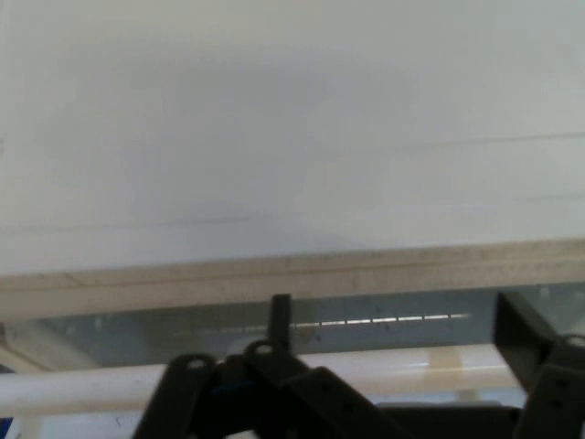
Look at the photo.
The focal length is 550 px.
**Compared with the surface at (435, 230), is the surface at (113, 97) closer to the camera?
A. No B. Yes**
A

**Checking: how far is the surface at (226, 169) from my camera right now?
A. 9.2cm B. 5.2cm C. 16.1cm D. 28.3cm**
D

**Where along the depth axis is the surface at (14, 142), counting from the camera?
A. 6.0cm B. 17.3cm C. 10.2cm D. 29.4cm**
D

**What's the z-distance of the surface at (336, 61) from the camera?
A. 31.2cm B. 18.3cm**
A

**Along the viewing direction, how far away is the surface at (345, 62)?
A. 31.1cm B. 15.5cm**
A

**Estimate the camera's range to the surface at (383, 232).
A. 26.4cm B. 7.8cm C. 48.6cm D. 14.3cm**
A

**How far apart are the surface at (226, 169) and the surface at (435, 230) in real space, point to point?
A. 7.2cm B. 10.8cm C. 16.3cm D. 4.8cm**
B

